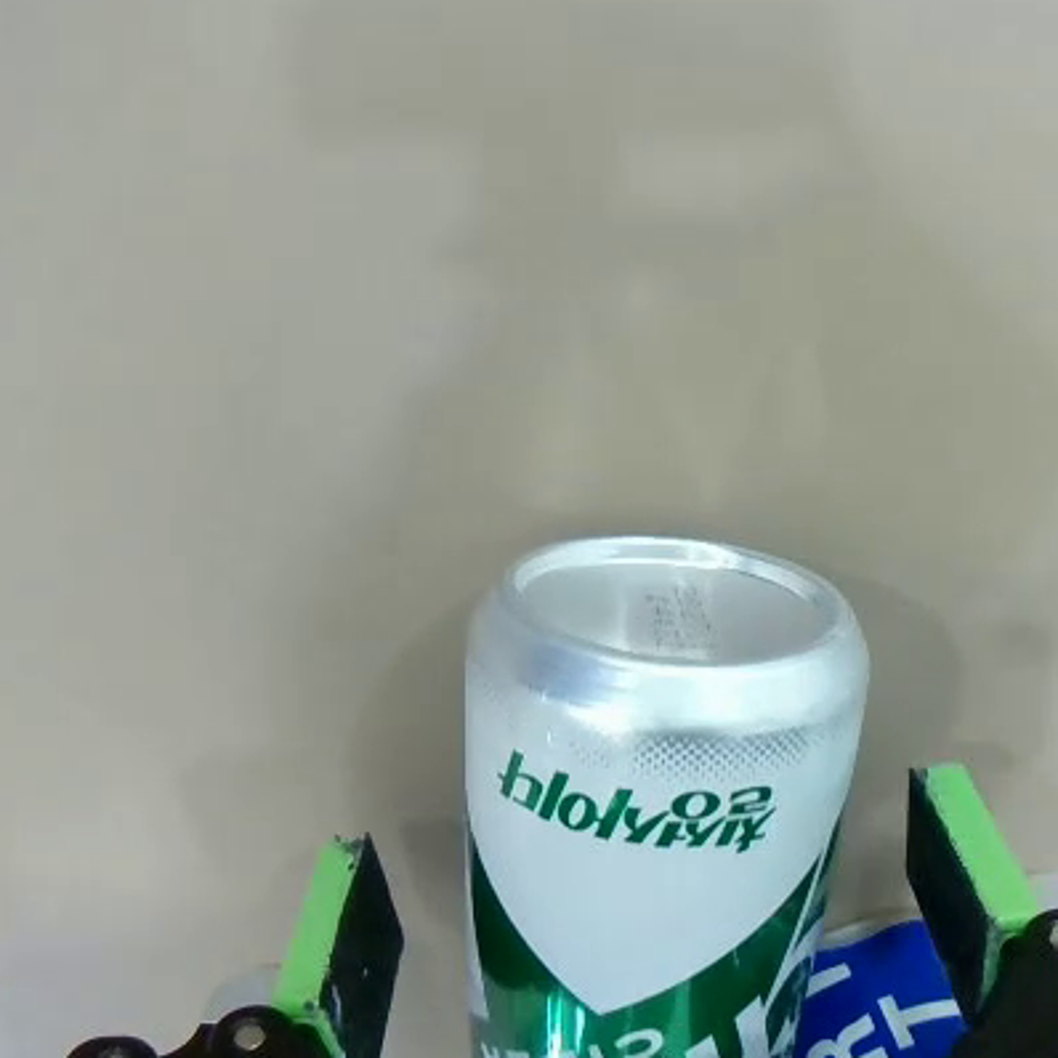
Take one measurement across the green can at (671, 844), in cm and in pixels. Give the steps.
Actual span ≈ 4.8 cm
Endpoints: (466, 844), (838, 844)
Apparent span = 838 - 466 = 372 px
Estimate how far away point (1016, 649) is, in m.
0.167
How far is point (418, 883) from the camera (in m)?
0.169
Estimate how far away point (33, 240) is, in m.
0.126
